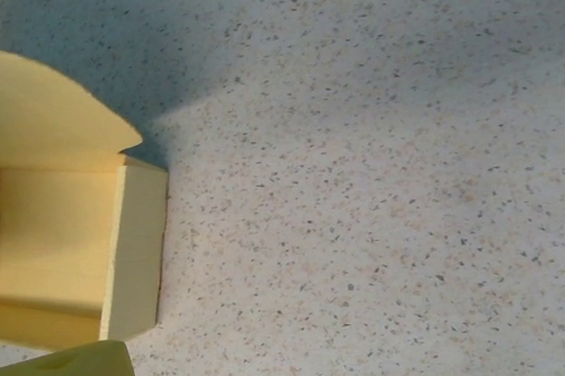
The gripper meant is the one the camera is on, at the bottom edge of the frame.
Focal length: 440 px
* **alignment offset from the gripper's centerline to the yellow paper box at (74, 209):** left 18.9 centimeters, then down 7.0 centimeters
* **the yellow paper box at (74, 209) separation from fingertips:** 28.4 centimeters
